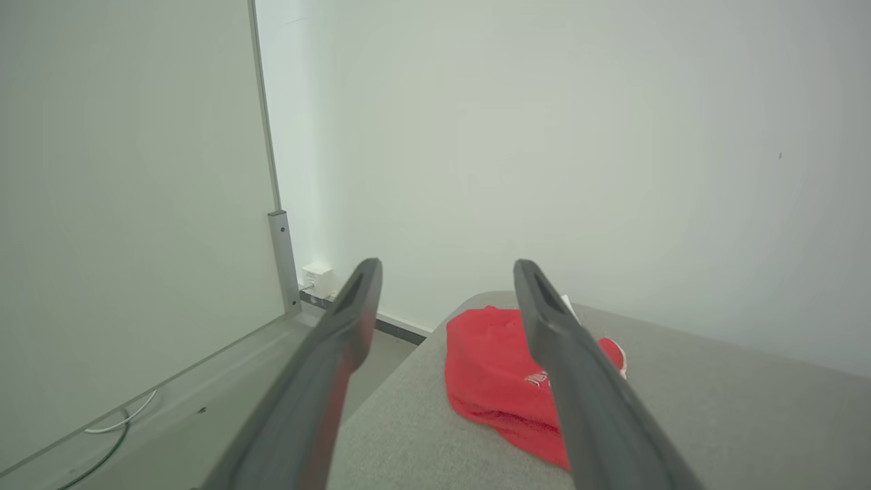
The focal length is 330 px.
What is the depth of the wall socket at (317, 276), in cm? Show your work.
Actual span ≈ 11.8 cm
Opposite edges: (317, 262), (318, 297)
Span in pixels = √((318 − 317)² + (297 − 262)²) = 35 px
Distance from the camera = focal length × actual span / span in pixels = 330 × 11.8 / 35 = 111.3 cm
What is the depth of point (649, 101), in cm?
53.1
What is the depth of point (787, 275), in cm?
50.3
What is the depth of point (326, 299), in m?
1.06
